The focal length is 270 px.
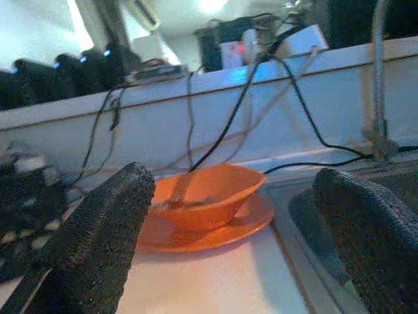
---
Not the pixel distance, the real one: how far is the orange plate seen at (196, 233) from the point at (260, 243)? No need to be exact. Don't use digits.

Nine centimetres

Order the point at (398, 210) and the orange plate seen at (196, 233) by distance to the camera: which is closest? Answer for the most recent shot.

The point at (398, 210)

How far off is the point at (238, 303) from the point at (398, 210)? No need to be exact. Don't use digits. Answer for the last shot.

Twenty-one centimetres

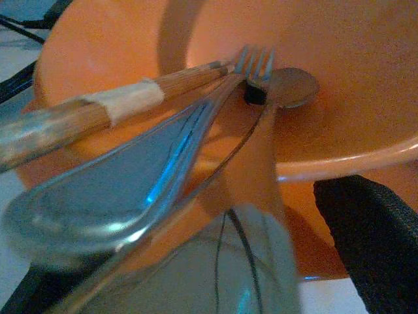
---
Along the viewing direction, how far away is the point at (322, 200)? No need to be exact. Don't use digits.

Nine centimetres

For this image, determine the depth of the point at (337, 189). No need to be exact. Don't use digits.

Eight centimetres

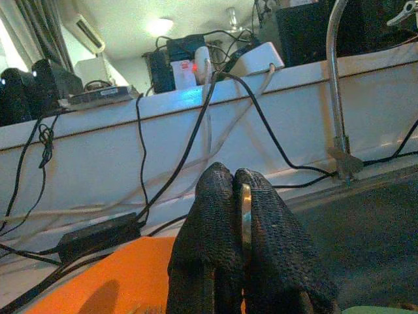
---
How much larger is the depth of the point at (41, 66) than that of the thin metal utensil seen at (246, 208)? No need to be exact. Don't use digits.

Forty-one centimetres

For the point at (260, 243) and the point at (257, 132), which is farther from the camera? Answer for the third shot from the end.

The point at (257, 132)

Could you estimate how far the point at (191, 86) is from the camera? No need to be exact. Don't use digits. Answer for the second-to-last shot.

Eleven centimetres

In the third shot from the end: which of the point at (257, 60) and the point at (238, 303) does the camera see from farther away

The point at (257, 60)

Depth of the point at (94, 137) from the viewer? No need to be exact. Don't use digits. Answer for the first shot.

Fifty-seven centimetres

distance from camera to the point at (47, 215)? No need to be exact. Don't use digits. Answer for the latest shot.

Forty-seven centimetres

